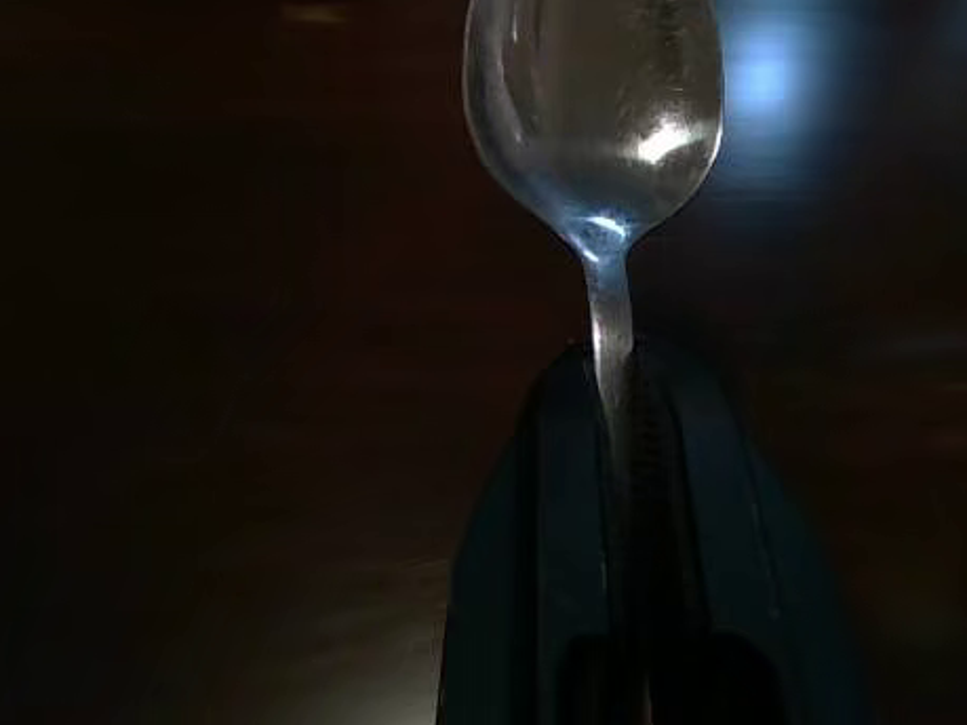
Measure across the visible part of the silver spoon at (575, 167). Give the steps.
Actual size ≈ 3.2 cm
Edges: (487, 167), (711, 167)
Apparent size = 711 - 487 = 224 px
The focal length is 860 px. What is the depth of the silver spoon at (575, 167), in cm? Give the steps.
Distance = focal length × actual size / apparent size = 860 × 3.2 / 224 = 12.3 cm
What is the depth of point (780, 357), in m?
0.18
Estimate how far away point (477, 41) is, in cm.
12.1
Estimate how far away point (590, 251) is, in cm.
11.9
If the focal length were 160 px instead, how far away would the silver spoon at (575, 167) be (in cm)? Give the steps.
Distance = focal length × actual size / apparent size = 160 × 3.2 / 224 = 2.3 cm
